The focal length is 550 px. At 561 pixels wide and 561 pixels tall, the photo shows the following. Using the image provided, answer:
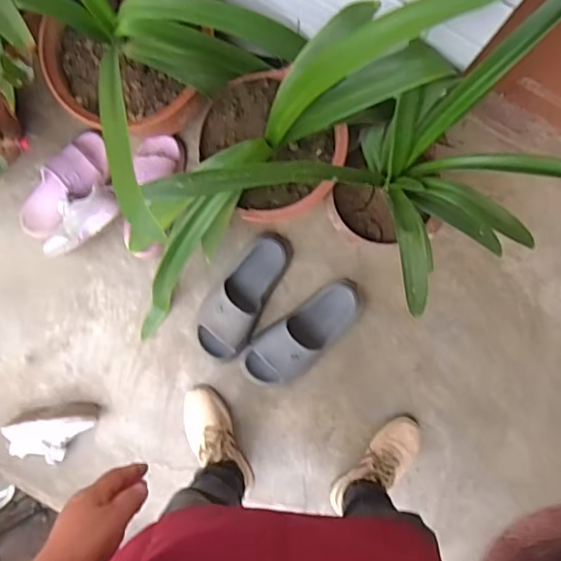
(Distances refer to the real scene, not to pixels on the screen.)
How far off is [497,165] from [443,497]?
2.243ft

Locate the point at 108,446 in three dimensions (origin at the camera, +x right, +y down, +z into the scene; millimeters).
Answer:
(-357, 343, 1144)

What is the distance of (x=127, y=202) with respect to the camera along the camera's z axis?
68.2cm

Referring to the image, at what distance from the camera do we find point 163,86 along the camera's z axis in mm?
959

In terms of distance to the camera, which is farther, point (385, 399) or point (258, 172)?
point (385, 399)

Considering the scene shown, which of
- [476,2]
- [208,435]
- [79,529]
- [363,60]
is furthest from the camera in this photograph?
[208,435]

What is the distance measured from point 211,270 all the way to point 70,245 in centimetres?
27.8

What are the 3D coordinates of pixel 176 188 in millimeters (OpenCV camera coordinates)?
(-153, -135, 817)

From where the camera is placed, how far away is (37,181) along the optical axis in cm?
114.4

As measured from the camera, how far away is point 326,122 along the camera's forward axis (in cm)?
86.1

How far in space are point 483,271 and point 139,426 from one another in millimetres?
777

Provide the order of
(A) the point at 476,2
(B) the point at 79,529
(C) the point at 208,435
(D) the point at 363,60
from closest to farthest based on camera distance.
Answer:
(B) the point at 79,529 < (A) the point at 476,2 < (D) the point at 363,60 < (C) the point at 208,435

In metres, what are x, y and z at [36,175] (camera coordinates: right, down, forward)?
(-0.503, -0.215, 1.144)

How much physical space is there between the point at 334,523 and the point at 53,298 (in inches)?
30.33

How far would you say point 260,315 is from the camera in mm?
1123

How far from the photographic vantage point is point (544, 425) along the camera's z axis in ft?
3.692

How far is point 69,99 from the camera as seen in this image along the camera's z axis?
0.949 m

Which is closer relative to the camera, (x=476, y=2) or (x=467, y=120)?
(x=476, y=2)

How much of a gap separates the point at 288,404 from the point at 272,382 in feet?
0.196

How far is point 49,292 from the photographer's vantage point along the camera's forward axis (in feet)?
3.756

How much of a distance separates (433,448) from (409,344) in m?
0.223

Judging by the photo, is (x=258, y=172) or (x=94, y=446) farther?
(x=94, y=446)

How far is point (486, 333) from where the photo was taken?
44.11 inches
